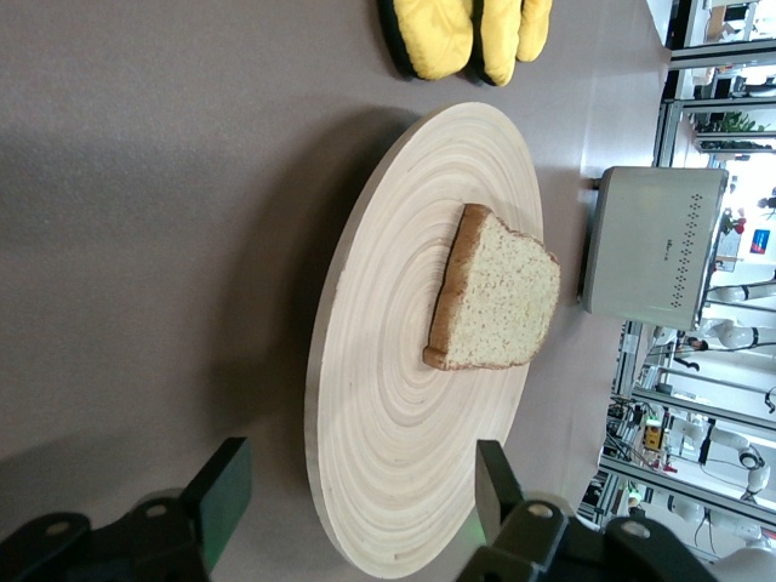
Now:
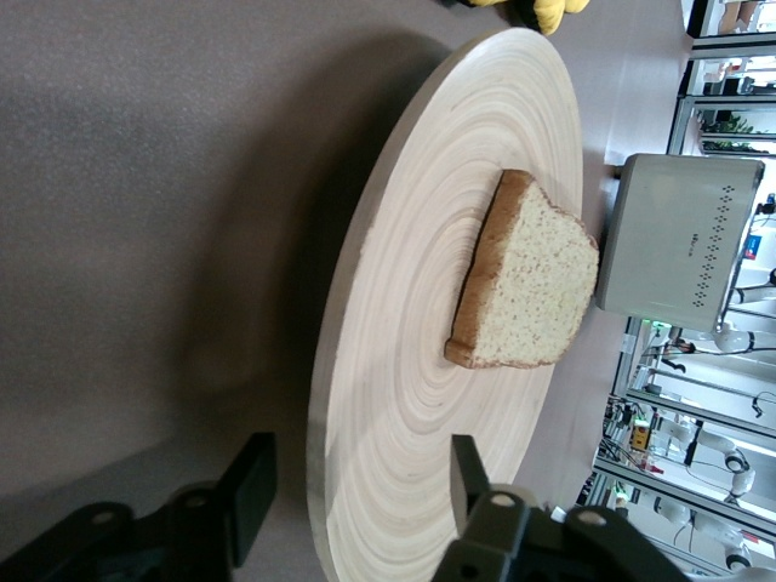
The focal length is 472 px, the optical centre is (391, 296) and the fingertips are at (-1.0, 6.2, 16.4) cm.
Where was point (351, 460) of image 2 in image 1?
[342, 442]
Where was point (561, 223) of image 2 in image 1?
[521, 244]
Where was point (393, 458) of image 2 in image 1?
[380, 446]
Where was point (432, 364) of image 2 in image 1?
[412, 368]
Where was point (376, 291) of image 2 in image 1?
[355, 312]
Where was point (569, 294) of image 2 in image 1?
[534, 303]
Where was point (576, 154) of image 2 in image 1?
[532, 184]
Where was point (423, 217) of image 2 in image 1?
[394, 251]
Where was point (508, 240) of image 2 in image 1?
[471, 263]
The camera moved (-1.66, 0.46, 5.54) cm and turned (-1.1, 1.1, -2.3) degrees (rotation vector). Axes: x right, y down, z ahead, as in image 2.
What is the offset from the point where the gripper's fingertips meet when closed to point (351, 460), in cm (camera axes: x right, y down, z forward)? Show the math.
Same point in image 1: (342, 442)
Lens distortion: small
Corrected for the turn = (342, 442) rotated by (1.1, -1.1, 2.3) degrees = (328, 430)
Parallax in y = 430 - 460 = -30 px
Pixels from centre = 430 - 296 = 134 px
Depth = (focal length * move down - pixels from centre * move ahead) / parallax = (472 * 0.46 - 134 * 5.54) / (-30) = (217.12 - 742.36) / (-30) = -525.24 / (-30) = 17.5 cm
Right of the camera = (x - centre x) * depth / focal length = (351 - 391) * 17.5 / 472 = -1.5 cm
Down from the camera = (y - centre y) * depth / focal length = (460 - 296) * 17.5 / 472 = 6.1 cm
Offset = (right, down, depth) - fingertips = (-1.5, 6.1, 17.5) - (-1.0, 6.2, 16.4) = (-0.5, -0.1, 1.1) cm
Is that point where the fingertips would close? maybe
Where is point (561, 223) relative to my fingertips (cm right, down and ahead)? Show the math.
Same point in image 1: (521, 244)
Lens distortion: small
Corrected for the turn = (521, 244) rotated by (1.1, -1.1, 2.3) degrees = (514, 240)
Parallax in x = 514 - 561 = -47 px
Pixels from centre = 514 - 391 = 123 px
Depth = (focal length * move right - pixels from centre * move ahead) / parallax = (472 * (-1.66) - 123 * 5.54) / (-47) = (-783.52 - 681.42) / (-47) = -1464.94 / (-47) = 31.2 cm
Right of the camera = (x - centre x) * depth / focal length = (561 - 391) * 31.2 / 472 = 11.2 cm
Down from the camera = (y - centre y) * depth / focal length = (223 - 296) * 31.2 / 472 = -4.8 cm
Offset = (right, down, depth) - fingertips = (11.2, -4.8, 31.2) - (-1.0, 6.2, 16.4) = (12.2, -11.0, 14.8) cm
Is that point where the fingertips would close? no
